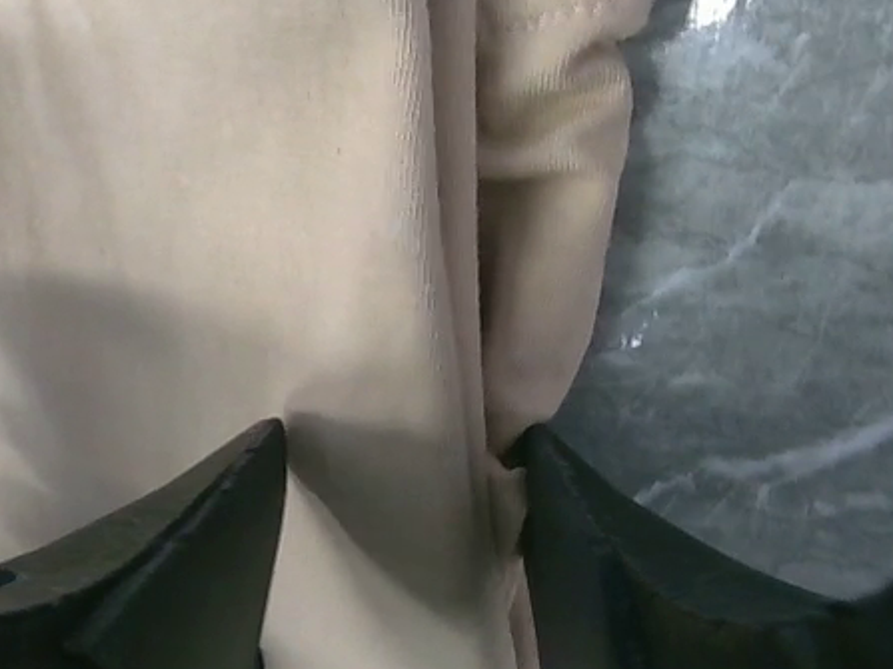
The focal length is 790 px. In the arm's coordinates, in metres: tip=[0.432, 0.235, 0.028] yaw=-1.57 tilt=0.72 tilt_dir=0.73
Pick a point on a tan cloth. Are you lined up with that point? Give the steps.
Tan cloth: pixel (142, 176)
Going straight down, the gripper lands at: (399, 440)
Error right in the image ≈ -0.053 m
Error up in the image ≈ 0.047 m
Image right, in the arm's axes = (cos(yaw), sin(yaw)) = (cos(-1.57), sin(-1.57)) = (0.001, -1.000)
Image up, in the arm's axes = (-sin(yaw), cos(yaw)) = (1.000, 0.001)
Move = error right · image right + error up · image up = -0.053 · (0.001, -1.000) + 0.047 · (1.000, 0.001) = (0.047, 0.053) m
New position = tip + move = (0.432, 0.235) + (0.047, 0.053) = (0.479, 0.288) m
Length of the move = √(0.047² + 0.053²) = 0.071 m
Lined up (within 0.02 m)? 0.071 ≥ 0.02, so no
